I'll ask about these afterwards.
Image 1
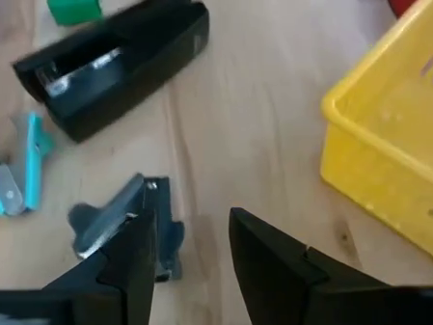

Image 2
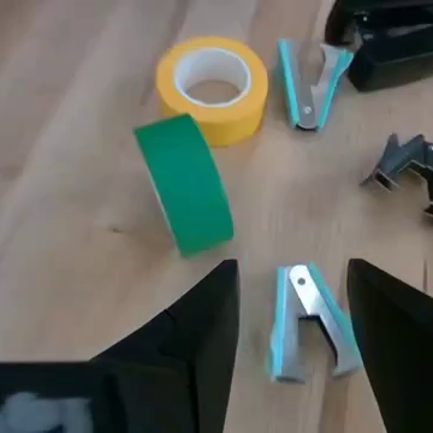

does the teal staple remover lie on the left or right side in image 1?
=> left
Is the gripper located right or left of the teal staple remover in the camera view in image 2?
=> left
